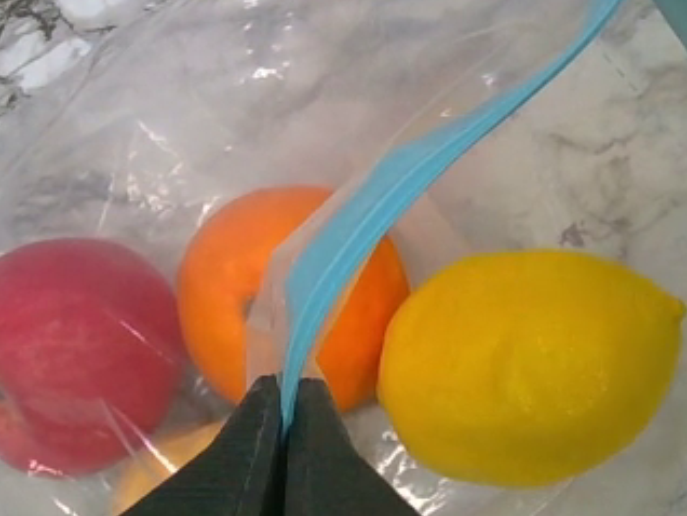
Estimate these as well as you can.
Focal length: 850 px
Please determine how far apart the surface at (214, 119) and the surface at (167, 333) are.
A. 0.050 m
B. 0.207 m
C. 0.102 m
C.
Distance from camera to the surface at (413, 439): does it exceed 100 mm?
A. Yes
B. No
A.
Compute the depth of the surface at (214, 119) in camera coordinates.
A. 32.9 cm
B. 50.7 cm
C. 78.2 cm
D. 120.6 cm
A.
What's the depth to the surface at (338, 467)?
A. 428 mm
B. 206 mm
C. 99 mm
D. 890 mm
C.
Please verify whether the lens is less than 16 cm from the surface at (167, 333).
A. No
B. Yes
A.
